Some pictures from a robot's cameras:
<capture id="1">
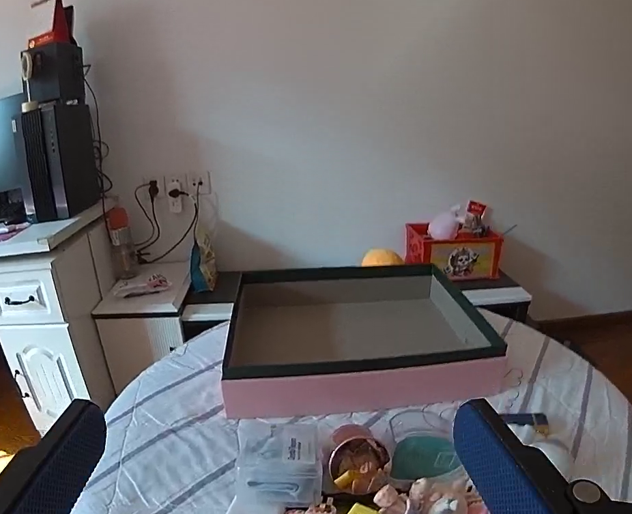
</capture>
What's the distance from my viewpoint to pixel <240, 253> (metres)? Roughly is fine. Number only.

1.6

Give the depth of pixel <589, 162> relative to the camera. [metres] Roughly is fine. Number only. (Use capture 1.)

1.6

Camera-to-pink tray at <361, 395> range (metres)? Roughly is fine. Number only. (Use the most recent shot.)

0.4

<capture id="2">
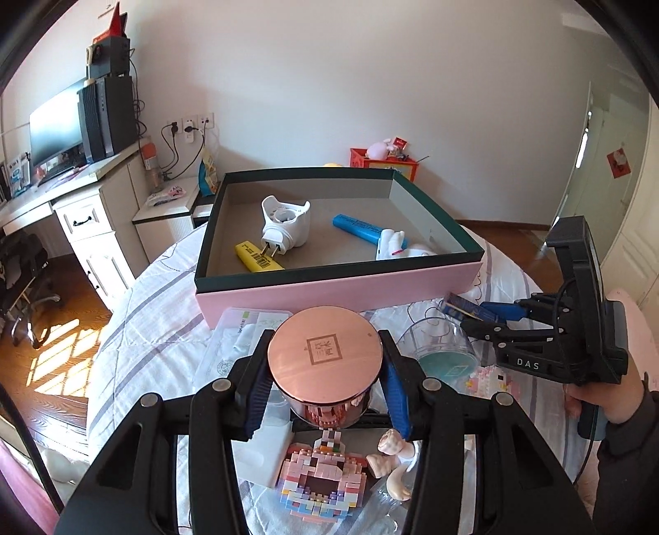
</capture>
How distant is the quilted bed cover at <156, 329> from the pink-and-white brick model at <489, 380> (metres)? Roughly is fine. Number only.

0.3

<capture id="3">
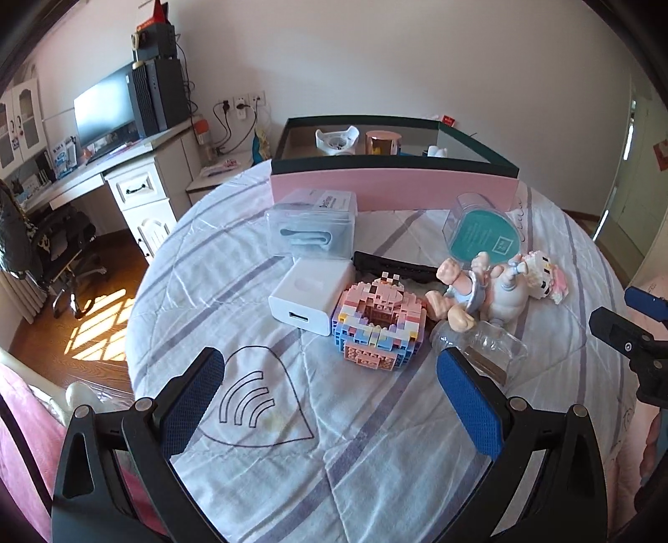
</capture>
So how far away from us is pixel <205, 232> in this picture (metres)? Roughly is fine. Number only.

0.2

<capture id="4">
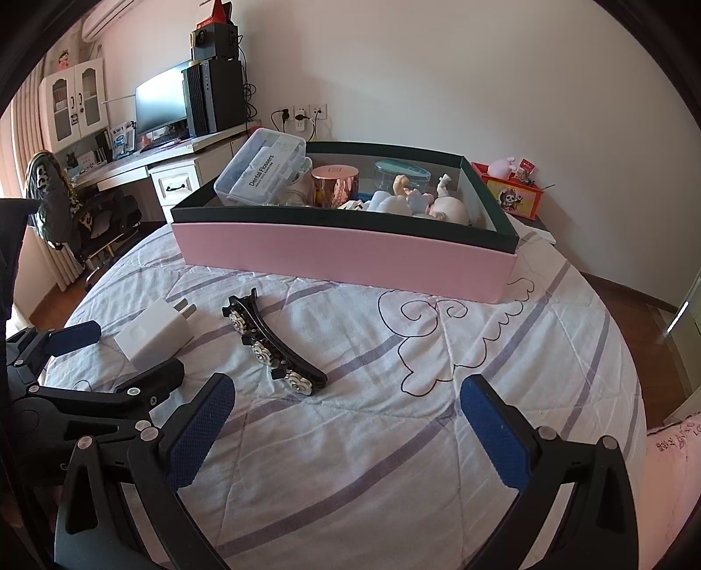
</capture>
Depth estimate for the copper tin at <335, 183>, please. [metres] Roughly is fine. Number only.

0.2

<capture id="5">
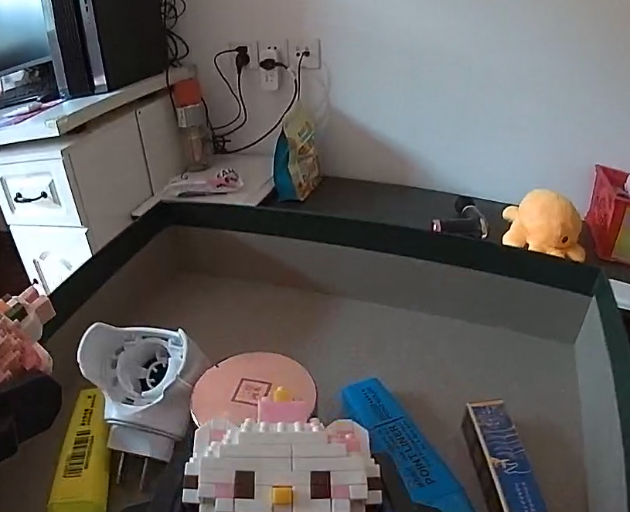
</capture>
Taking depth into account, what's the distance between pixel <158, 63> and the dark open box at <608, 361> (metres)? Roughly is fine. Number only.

1.3

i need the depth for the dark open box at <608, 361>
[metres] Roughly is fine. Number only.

0.2

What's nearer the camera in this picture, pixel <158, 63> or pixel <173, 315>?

pixel <173, 315>

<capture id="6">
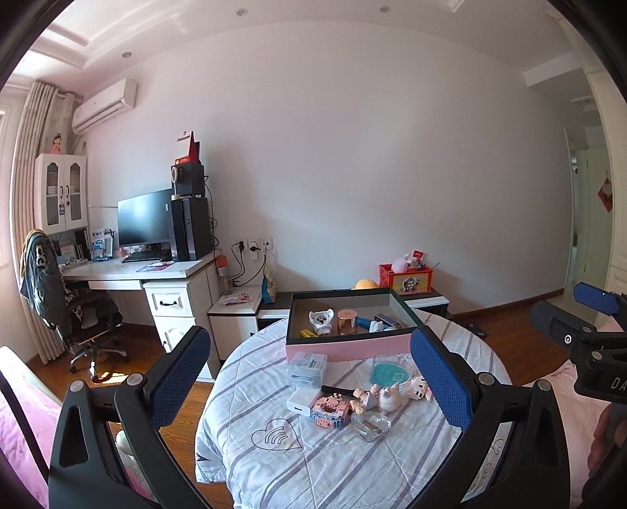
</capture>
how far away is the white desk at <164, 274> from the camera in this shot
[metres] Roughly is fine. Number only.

1.1

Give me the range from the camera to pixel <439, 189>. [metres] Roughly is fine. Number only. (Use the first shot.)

1.6

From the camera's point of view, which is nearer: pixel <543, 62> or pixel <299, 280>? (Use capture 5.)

pixel <299, 280>

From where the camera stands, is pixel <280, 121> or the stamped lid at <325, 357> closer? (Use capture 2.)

stamped lid at <325, 357>

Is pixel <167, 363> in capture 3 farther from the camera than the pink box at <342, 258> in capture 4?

no

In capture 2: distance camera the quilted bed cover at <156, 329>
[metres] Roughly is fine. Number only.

0.2

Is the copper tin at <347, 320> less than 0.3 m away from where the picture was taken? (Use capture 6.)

no

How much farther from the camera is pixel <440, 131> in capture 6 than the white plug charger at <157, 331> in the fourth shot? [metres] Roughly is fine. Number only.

1.3

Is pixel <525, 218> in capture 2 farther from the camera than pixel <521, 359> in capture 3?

yes

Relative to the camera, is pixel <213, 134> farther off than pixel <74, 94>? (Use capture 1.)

yes

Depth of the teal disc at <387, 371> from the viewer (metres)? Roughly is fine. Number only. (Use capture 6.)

0.3

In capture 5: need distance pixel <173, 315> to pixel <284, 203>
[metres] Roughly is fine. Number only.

0.9

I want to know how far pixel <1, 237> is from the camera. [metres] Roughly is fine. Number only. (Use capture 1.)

1.0

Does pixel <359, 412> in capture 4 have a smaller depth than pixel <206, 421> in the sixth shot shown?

yes

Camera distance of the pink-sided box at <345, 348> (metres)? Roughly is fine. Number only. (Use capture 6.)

0.4

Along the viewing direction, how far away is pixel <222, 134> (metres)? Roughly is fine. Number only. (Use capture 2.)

1.1

